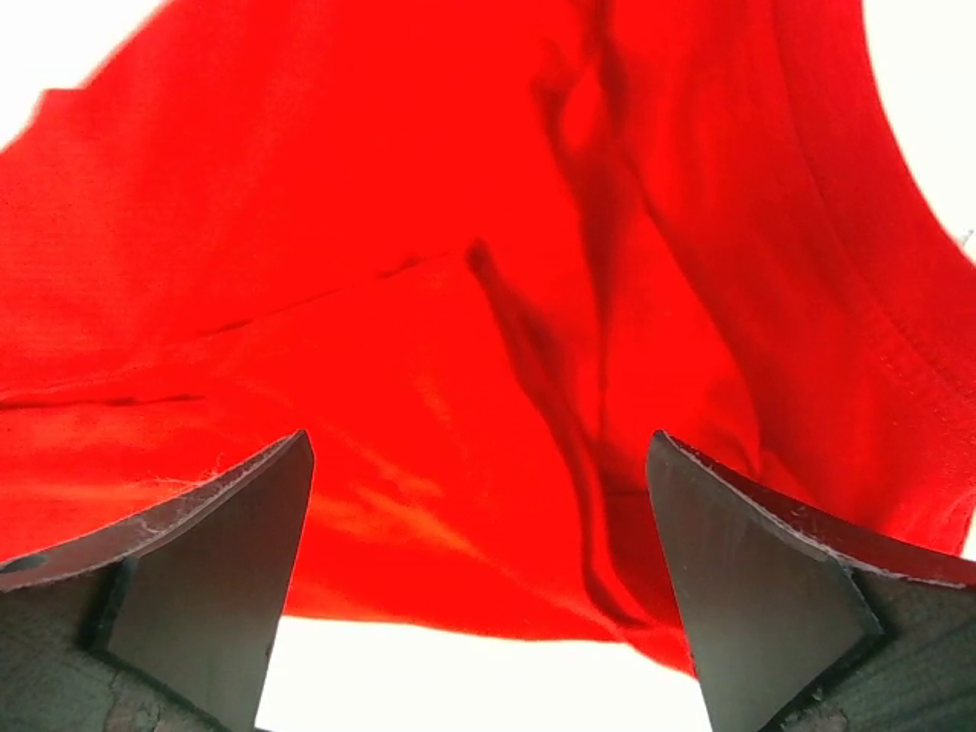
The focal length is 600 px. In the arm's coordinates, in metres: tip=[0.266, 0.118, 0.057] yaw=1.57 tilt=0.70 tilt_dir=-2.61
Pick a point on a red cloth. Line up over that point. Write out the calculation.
Red cloth: pixel (476, 243)
Where the gripper would land: (531, 400)
Error right in the image: about -0.020 m
Error up in the image: about 0.047 m
Image right, in the arm's axes = (cos(yaw), sin(yaw)) = (cos(1.57), sin(1.57)) = (0.001, 1.000)
Image up, in the arm's axes = (-sin(yaw), cos(yaw)) = (-1.000, 0.001)
Move = error right * image right + error up * image up = -0.020 * (0.001, 1.000) + 0.047 * (-1.000, 0.001) = (-0.047, -0.020) m
Goal = tip + move = (0.266, 0.118) + (-0.047, -0.020) = (0.219, 0.098) m
Length of the move = sqrt((-0.047)^2 + (-0.020)^2) = 0.051 m
Lined up before moving (within 0.02 m)? 0.051 >= 0.02, so no
